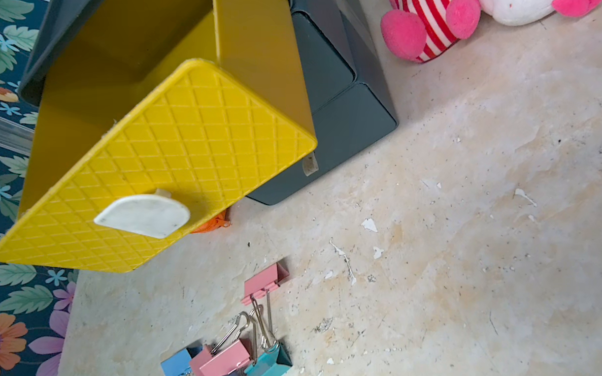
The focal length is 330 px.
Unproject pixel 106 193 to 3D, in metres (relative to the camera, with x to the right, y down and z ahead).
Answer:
(-0.089, 0.004, 0.185)

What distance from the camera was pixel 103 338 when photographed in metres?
0.592

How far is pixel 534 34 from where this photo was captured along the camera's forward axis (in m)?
0.262

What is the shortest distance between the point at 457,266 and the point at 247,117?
191 mm

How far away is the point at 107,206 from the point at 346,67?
17.9 cm

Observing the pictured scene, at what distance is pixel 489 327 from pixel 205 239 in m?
0.382

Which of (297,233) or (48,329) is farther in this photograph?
(48,329)

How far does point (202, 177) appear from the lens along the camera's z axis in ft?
0.594

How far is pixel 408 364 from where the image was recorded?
243mm

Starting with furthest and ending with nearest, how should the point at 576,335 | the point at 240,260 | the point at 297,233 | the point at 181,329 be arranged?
the point at 181,329 → the point at 240,260 → the point at 297,233 → the point at 576,335

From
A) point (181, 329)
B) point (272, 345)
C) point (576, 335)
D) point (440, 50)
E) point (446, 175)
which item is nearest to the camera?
point (576, 335)

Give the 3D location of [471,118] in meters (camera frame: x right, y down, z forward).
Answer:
(0.153, -0.059, 0.276)

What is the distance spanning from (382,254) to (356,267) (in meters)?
0.029

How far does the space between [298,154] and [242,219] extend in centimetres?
29.0

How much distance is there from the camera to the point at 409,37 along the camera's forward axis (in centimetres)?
28.9

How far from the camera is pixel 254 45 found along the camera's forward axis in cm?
16.6

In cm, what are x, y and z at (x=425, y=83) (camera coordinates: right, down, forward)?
(12.7, -9.9, 32.4)

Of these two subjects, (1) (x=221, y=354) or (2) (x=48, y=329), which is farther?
(2) (x=48, y=329)

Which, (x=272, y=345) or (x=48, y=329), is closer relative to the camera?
(x=272, y=345)

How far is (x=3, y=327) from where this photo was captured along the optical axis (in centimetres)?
74.9

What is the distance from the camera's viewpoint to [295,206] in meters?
0.392

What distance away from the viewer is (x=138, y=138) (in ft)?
0.529

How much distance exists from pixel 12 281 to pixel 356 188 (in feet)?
2.526
